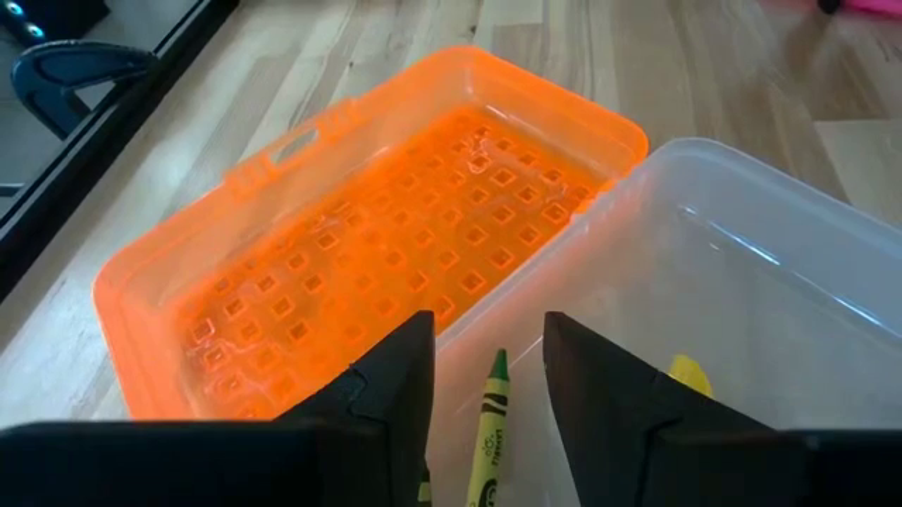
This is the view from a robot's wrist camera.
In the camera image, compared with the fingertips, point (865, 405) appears lower.
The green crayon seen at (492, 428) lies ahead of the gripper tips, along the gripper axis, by 1.1 inches.
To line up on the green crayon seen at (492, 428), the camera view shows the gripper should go down.
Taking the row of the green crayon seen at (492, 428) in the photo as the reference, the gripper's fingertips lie above it.
